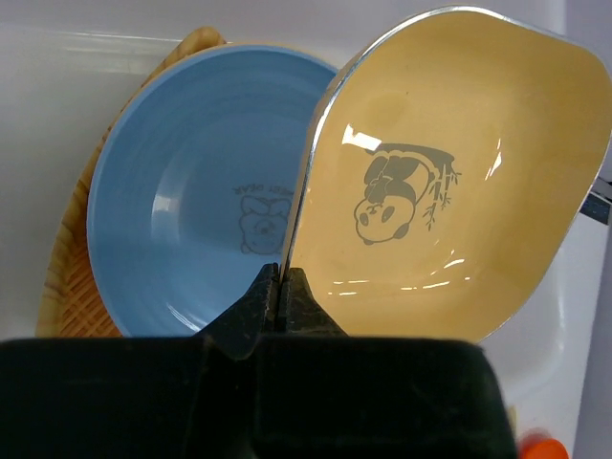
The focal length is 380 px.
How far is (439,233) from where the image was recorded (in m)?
0.194

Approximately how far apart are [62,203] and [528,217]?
263 mm

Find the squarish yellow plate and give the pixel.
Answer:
(430, 183)

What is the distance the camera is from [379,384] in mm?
32

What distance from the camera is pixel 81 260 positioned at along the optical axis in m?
0.196

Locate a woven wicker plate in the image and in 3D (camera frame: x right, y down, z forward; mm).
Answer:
(72, 287), at (-116, 28, 191)

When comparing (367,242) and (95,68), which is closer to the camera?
(367,242)

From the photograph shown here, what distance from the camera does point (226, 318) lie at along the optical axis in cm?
9.3

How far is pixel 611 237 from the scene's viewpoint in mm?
604

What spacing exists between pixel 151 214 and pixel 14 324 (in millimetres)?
111

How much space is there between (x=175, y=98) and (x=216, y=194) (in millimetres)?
58

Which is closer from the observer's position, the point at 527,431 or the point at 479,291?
the point at 479,291

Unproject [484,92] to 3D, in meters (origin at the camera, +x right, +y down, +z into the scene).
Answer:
(0.085, -0.065, 0.171)

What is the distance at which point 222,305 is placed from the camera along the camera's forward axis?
23.0 cm

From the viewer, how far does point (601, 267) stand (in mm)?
580

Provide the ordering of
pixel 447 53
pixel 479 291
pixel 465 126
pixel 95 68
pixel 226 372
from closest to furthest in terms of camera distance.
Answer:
pixel 226 372 → pixel 447 53 → pixel 465 126 → pixel 479 291 → pixel 95 68

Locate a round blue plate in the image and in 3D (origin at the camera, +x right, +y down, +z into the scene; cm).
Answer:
(191, 201), at (-6.1, -1.8, 21.4)

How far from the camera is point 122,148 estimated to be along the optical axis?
0.579 ft

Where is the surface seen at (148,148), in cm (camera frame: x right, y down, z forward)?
(-7.5, -4.2, 18.7)

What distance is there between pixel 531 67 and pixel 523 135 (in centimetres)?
3.3
